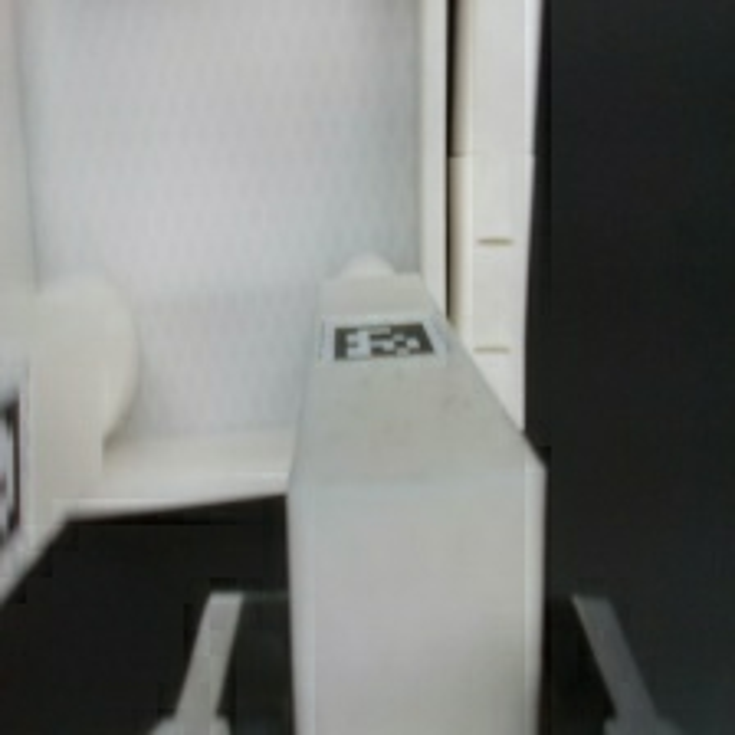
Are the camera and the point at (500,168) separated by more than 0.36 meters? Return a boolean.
false
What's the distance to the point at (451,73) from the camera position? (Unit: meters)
0.169 meters
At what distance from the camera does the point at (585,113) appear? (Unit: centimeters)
19.0 centimeters
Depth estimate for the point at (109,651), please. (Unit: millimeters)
212 millimeters
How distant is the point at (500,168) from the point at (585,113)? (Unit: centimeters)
4.8 centimeters
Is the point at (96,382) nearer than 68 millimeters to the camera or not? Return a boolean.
false
